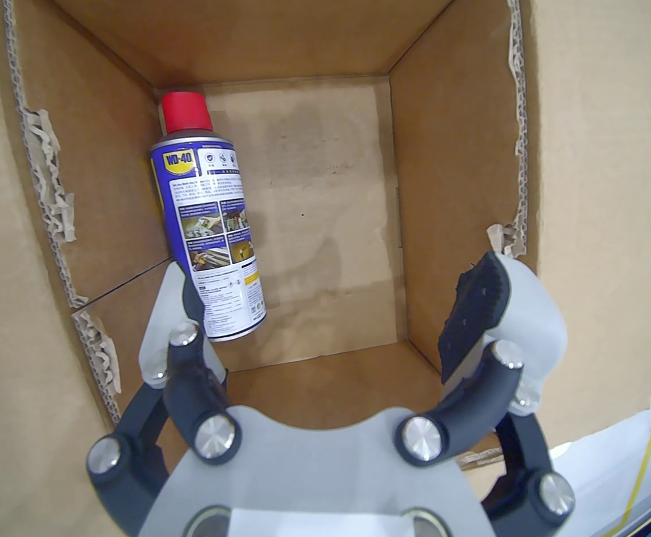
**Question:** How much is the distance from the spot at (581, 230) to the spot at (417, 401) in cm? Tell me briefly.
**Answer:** It comes to 17.3cm.

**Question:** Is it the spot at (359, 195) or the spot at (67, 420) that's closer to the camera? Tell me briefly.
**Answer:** The spot at (67, 420) is the nearer one.

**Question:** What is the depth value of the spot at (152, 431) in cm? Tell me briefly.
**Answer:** Maybe 8.0cm.

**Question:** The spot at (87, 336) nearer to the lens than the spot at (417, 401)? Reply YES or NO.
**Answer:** YES

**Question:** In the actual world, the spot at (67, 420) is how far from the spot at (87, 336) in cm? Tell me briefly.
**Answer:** It's about 4.2cm.

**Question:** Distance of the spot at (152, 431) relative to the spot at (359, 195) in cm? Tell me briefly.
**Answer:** My estimate is 24.4cm.

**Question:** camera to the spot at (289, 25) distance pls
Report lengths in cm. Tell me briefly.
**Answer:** I'd estimate 15.9cm.

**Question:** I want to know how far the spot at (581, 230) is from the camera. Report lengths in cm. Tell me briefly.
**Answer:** Close to 13.9cm.

